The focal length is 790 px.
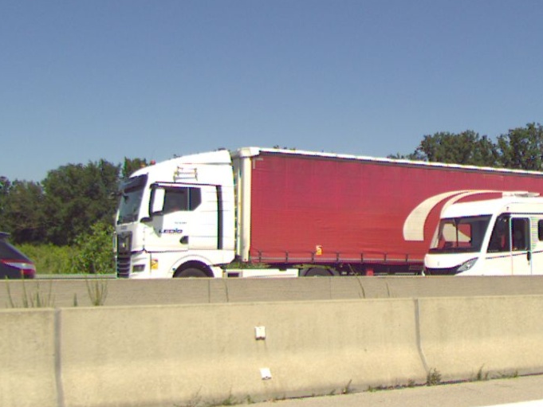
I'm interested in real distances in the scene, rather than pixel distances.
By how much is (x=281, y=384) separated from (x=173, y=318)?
3.67ft

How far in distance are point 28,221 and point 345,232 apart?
39.6ft

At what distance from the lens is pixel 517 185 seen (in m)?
24.9

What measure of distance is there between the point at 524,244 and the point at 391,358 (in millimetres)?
13362

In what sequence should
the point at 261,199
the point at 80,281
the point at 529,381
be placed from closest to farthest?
the point at 529,381 < the point at 80,281 < the point at 261,199

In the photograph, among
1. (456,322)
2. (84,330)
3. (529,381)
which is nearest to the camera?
(84,330)

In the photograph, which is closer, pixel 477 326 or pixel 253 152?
pixel 477 326

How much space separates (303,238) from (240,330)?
14.5 metres

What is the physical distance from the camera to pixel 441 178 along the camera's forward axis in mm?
23519

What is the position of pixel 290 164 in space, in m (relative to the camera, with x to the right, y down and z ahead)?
(0.57, -1.03, 21.77)

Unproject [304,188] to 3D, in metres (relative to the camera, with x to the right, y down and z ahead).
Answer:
(0.92, -0.39, 21.50)

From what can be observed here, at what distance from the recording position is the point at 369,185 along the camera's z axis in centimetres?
2242

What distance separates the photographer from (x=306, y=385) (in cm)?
701

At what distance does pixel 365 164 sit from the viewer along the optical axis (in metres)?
22.4

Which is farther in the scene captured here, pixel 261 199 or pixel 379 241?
pixel 379 241

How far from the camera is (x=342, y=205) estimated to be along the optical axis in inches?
865

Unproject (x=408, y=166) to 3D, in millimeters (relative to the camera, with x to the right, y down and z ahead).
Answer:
(4083, -1063, 23024)

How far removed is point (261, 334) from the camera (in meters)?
7.14

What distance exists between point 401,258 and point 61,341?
17966mm

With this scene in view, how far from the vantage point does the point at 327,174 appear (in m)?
21.8

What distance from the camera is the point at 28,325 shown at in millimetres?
6318

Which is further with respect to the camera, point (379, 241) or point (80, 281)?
point (379, 241)

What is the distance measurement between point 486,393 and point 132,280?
13.6 ft
